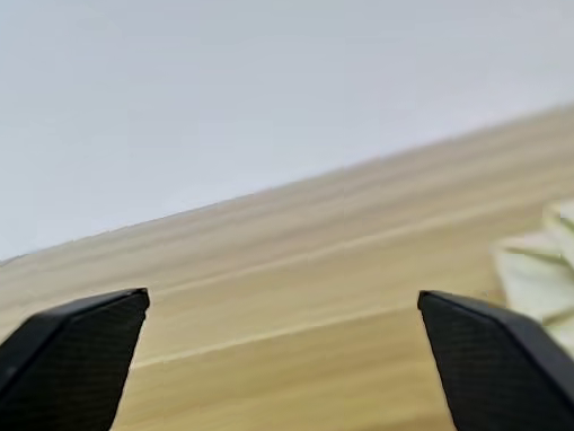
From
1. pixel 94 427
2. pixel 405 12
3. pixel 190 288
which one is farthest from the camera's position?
pixel 405 12

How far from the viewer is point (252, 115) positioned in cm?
49.9

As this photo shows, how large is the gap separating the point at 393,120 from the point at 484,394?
0.50m

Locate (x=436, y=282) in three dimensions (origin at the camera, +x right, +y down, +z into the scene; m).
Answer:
(0.106, 0.048, 0.240)

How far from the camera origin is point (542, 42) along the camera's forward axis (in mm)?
493

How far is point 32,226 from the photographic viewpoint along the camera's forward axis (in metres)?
0.52

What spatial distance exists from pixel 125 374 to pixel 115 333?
1.2 centimetres

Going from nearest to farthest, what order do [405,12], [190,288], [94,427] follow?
[94,427] < [190,288] < [405,12]

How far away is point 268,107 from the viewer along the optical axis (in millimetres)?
498

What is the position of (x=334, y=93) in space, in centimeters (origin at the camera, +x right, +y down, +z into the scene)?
(6.5, -16.8, 50.1)

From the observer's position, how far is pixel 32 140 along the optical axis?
0.48 m

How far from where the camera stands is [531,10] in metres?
0.48

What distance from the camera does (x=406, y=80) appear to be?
0.50 meters

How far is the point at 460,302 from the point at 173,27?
1.600ft

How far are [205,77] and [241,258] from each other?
262 mm

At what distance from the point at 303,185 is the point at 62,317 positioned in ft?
1.48

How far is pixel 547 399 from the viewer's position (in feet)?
0.16

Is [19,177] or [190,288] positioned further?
[19,177]

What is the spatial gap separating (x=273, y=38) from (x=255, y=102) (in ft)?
0.26

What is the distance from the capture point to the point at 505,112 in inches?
20.31

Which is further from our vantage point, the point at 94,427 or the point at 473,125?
the point at 473,125

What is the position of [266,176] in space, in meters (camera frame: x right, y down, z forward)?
(-0.031, -0.058, 0.525)

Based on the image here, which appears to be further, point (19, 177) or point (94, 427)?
point (19, 177)
